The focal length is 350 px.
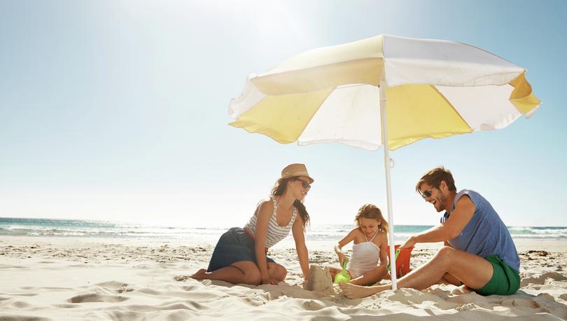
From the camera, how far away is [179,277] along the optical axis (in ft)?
13.8

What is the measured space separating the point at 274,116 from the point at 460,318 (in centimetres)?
269

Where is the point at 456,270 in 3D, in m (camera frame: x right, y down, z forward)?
(1.52, 0.97, 3.13)

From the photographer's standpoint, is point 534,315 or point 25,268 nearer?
point 534,315

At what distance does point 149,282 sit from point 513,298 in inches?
139

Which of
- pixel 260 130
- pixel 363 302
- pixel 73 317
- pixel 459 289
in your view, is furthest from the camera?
pixel 260 130

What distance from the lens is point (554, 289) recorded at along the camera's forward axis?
3.65 metres

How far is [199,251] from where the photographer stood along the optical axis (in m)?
9.71

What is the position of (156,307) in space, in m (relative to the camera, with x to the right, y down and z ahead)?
(-0.96, 1.11, 2.67)

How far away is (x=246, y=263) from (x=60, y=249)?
7.87 m

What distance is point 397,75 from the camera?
7.91 feet

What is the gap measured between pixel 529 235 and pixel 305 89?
3184 centimetres

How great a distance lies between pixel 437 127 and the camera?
4.31m

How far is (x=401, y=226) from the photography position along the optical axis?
4475cm

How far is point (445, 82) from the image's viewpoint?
2.46 m

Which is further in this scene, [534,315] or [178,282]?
[178,282]

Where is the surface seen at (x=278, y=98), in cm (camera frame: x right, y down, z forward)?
(-5, -70, 399)

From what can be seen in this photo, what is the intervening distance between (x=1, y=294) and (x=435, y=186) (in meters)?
3.97

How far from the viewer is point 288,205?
13.7 ft

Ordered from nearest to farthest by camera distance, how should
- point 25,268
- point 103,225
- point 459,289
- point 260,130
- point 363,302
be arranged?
point 363,302 < point 459,289 < point 260,130 < point 25,268 < point 103,225

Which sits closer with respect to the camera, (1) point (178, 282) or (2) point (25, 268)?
(1) point (178, 282)

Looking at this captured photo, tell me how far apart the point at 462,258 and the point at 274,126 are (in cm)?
238

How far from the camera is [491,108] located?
3.92 metres
